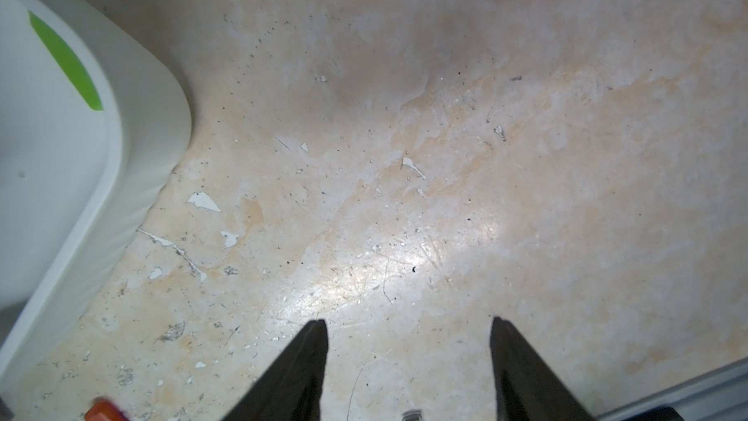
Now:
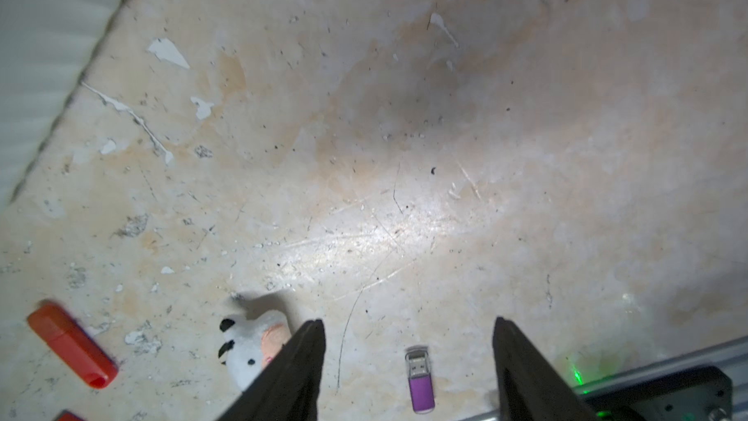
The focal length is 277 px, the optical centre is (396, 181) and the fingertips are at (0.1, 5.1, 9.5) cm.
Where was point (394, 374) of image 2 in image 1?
out of view
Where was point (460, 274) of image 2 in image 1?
[442, 348]
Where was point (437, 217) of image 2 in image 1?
[420, 304]
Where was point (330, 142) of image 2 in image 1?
[331, 255]
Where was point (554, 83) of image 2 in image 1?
[503, 197]
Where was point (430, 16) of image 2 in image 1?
[402, 160]
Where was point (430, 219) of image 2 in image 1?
[415, 306]
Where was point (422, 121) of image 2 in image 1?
[402, 233]
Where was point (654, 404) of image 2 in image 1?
out of view
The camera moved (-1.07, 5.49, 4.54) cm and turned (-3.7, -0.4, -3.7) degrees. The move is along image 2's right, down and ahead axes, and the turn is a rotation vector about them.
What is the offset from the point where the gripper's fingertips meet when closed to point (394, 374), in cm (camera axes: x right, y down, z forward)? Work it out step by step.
In image 1: out of view, so can't triangulate
Depth by eye ≈ 20.9 cm
Right of the camera ≈ -0.2 cm
Down from the camera ≈ 13.7 cm
From the fingertips = (right, down, depth) - fingertips = (-0.2, 13.7, 20.9) - (0.1, 5.1, 9.5) = (-0.3, 8.6, 11.4) cm
Between the fingers? no
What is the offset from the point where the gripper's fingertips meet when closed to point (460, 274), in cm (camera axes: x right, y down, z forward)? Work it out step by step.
In image 1: (442, 348)
Lens distortion: small, but non-square pixels can throw off triangulation
Depth by eye ≈ 18.7 cm
Right of the camera ≈ 4.3 cm
Down from the camera ≈ 5.9 cm
From the fingertips = (right, down, depth) - fingertips = (4.3, 5.9, 18.7) - (0.1, 5.1, 9.5) = (4.2, 0.8, 9.2) cm
Between the fingers? no
